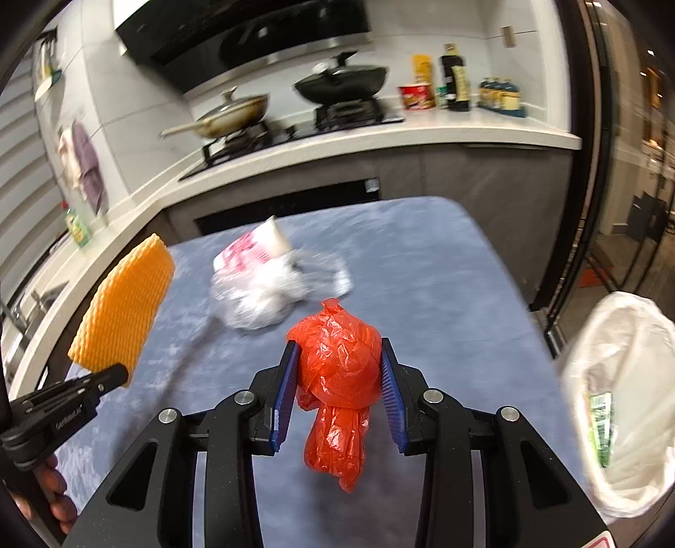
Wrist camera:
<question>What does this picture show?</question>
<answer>A black gripper is holding a crumpled red plastic bag above a blue-grey surface in a kitchen.</answer>
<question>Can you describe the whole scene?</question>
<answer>This is a kitchen with a pale counter running along the back, where two pans sit on a gas stove under a dark hood. In front is a blue-grey surface with a clear plastic bag and a pink-and-white item on it, while a gripper holds a red plastic bag in the foreground. A second gripper on the left holds a yellow-orange textured item, and a lined bin stands on the right.</answer>
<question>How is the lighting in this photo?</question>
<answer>The kitchen is evenly and fairly brightly lit.</answer>
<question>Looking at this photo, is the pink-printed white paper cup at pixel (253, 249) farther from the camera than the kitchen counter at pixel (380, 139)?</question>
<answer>no</answer>
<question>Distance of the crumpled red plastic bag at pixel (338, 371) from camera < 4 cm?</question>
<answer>no</answer>
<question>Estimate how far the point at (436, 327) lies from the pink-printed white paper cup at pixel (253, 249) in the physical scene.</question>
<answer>Approximately 20 cm.</answer>
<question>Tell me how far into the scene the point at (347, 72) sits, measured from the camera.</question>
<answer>Estimated at 57 cm.</answer>
